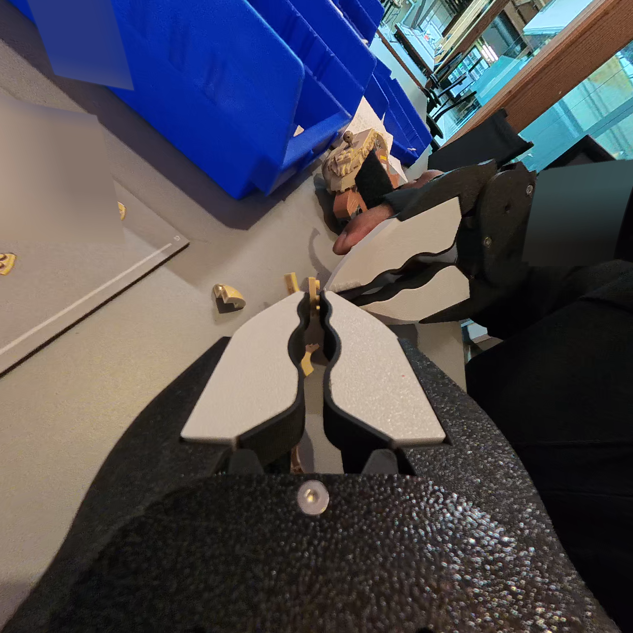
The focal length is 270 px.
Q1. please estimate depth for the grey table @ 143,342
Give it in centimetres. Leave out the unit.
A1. 13.0

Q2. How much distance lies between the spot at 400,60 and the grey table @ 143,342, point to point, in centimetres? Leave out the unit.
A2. 380.5

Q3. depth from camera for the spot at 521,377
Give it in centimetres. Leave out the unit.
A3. 26.3

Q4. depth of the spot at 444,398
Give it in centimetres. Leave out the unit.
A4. 7.3

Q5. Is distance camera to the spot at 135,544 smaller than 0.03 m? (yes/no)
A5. No

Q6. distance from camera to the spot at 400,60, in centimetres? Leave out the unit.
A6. 271.5

